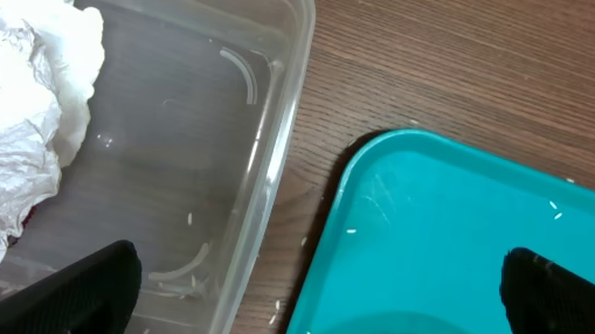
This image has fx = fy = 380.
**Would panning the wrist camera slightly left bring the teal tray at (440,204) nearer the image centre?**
no

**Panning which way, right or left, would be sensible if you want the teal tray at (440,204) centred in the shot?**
right

